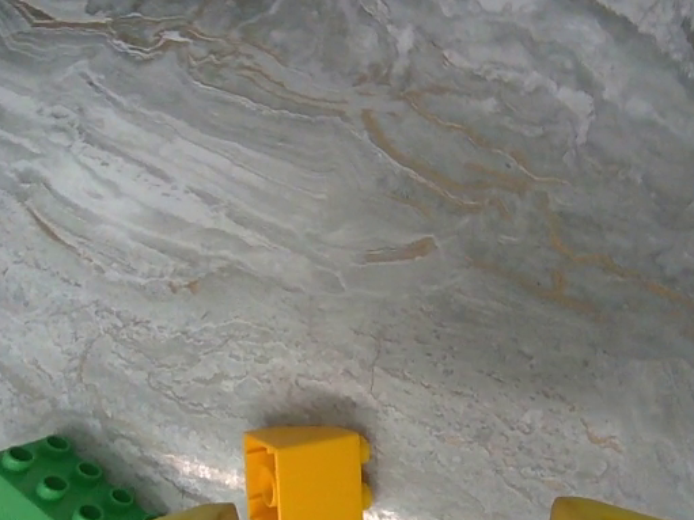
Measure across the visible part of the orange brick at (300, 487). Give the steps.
Actual size ~ 4.3 cm
Endpoints: (246, 489), (368, 486)
Size in pixels = sqrt((368 - 246)**2 + (489 - 486)**2) = 122 px
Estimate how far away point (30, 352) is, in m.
0.205
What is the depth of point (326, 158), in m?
0.184
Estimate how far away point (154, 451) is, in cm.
19.8
